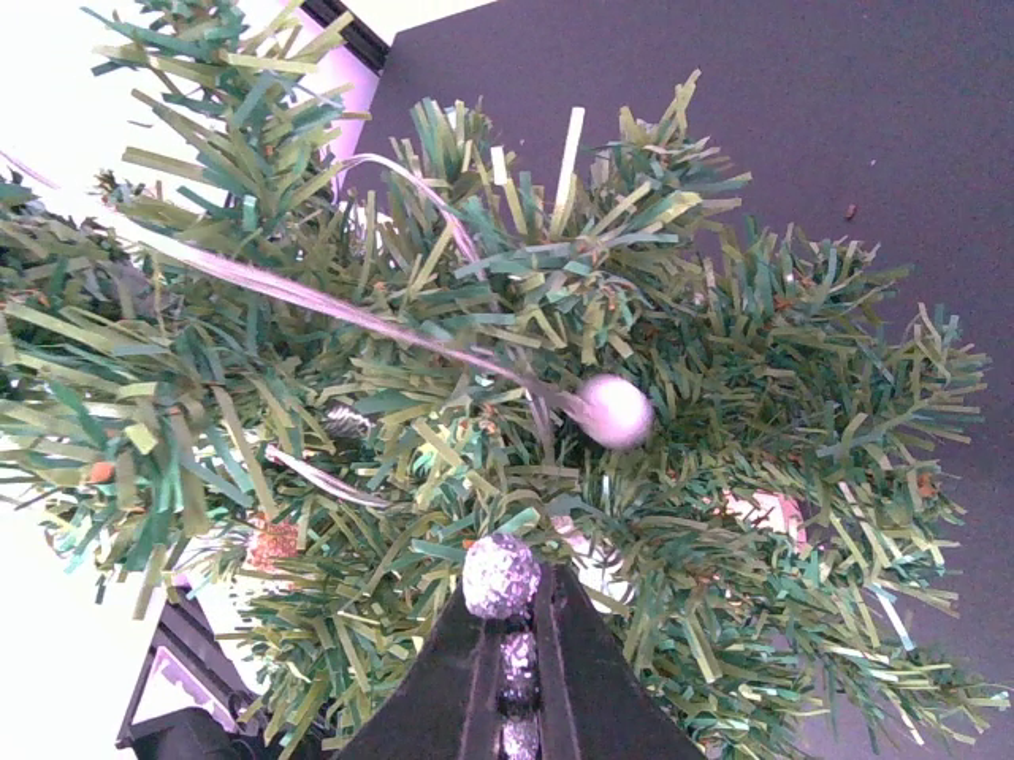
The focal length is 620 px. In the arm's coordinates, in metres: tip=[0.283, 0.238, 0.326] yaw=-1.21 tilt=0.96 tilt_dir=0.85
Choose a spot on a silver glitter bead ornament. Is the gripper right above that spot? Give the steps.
Silver glitter bead ornament: at (501, 573)
Where the gripper would land: (840, 609)
Gap right in the image: about 0.012 m (measured in the arm's xy plane; from this camera angle, the point appears left of the landing spot)
Gap up in the image: about 0.002 m
Image right, in the arm's axes = (cos(yaw), sin(yaw)) = (cos(-1.21), sin(-1.21)) = (0.353, -0.936)
Image up, in the arm's axes = (-sin(yaw), cos(yaw)) = (0.936, 0.353)
Move = gap right * image right + gap up * image up = 0.012 * (0.353, -0.936) + 0.002 * (0.936, 0.353) = (0.006, -0.011) m
New position = tip + move = (0.283, 0.238) + (0.006, -0.011) = (0.289, 0.227) m
Distance to move = sqrt(0.006^2 + (-0.011)^2) = 0.013 m
Lined up (within 0.02 m)? 0.013 < 0.02, so yes
